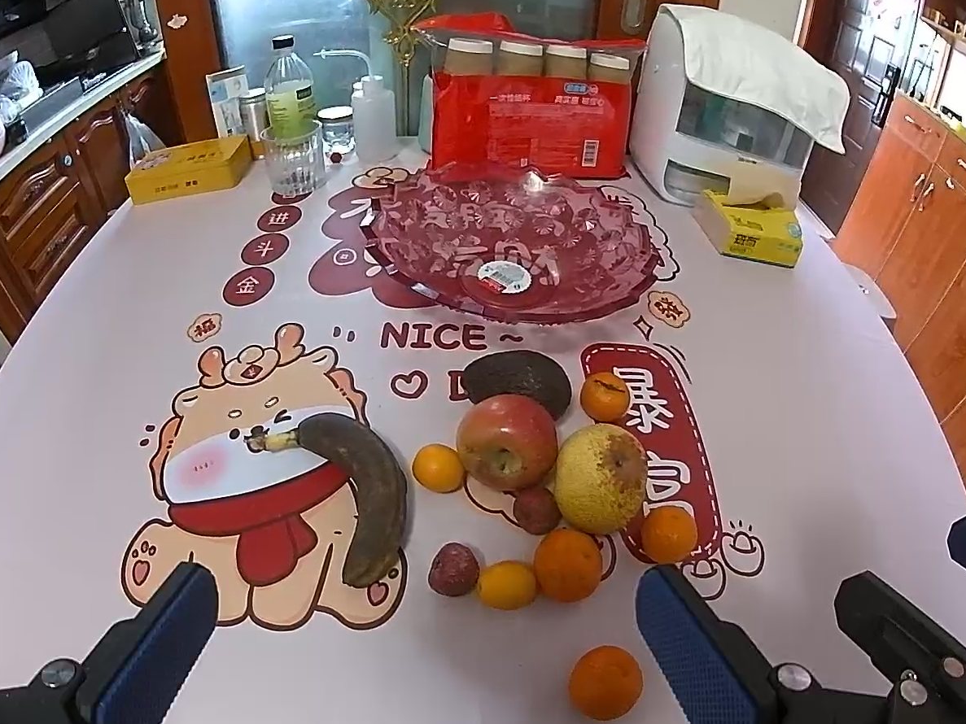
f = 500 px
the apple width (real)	6 centimeters
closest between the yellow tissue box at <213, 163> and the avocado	the avocado
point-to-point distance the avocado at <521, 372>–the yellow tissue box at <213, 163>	54 centimeters
